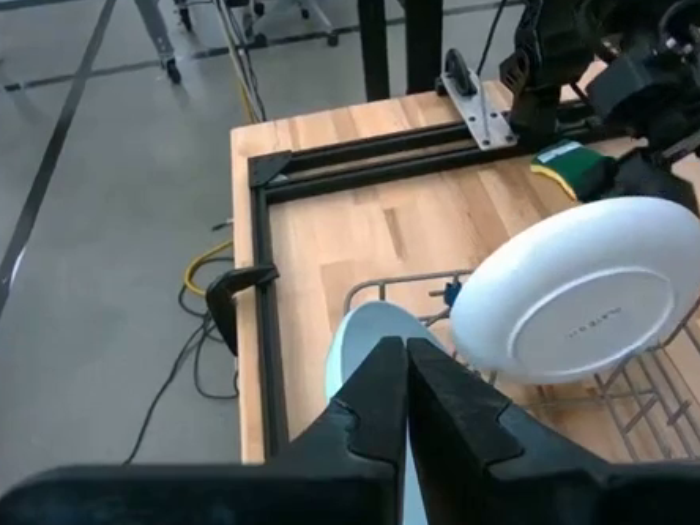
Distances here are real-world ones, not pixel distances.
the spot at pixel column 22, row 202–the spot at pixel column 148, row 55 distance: 1.07 metres
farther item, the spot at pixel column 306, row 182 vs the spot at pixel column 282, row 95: The spot at pixel column 282, row 95
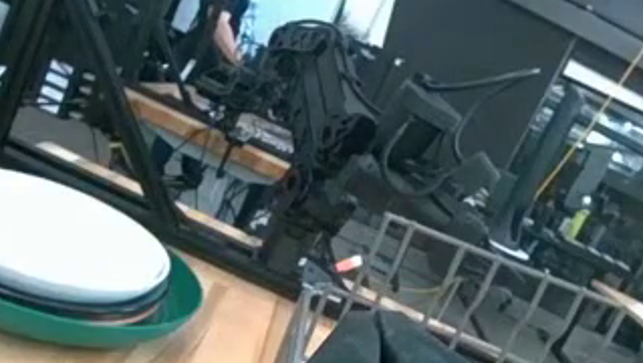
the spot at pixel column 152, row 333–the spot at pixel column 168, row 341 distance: 0.06 metres
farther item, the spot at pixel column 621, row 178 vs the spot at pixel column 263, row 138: The spot at pixel column 621, row 178
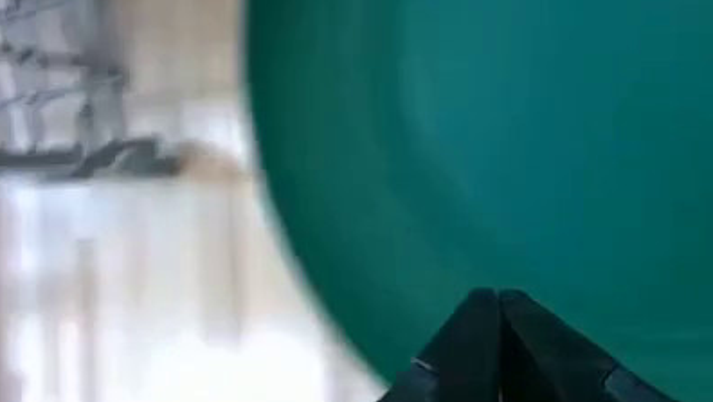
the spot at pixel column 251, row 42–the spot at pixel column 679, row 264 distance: 0.15 metres
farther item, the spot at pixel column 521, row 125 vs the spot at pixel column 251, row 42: The spot at pixel column 251, row 42
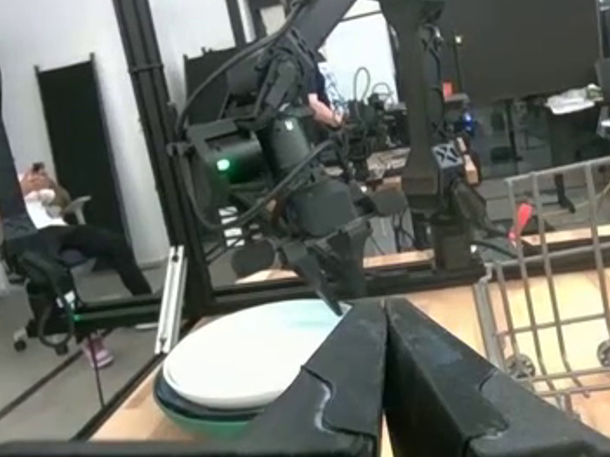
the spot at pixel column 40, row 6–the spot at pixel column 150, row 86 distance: 4.01 metres
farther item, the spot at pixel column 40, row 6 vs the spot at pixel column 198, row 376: The spot at pixel column 40, row 6
